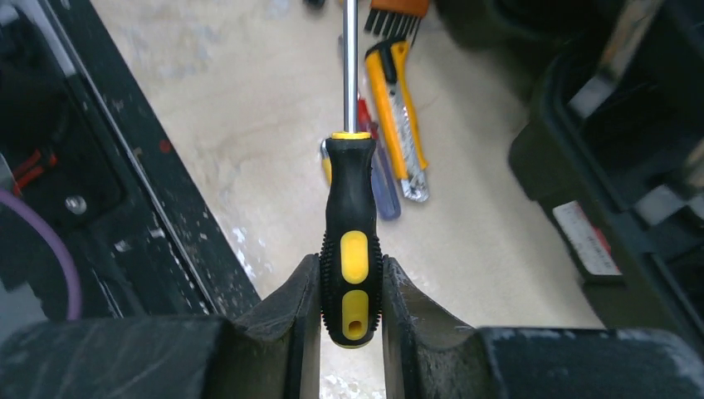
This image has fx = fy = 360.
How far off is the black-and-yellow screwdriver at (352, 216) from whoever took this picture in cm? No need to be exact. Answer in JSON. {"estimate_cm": 12}
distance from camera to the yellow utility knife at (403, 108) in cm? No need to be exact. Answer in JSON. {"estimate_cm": 30}
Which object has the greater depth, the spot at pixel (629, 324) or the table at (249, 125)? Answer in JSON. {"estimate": "table at (249, 125)"}
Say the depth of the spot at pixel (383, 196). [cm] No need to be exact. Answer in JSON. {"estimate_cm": 29}
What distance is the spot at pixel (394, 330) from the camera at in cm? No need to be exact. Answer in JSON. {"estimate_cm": 9}
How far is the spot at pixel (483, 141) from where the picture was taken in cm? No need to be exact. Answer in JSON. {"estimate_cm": 31}
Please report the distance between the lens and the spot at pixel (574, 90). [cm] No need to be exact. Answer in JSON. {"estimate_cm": 20}
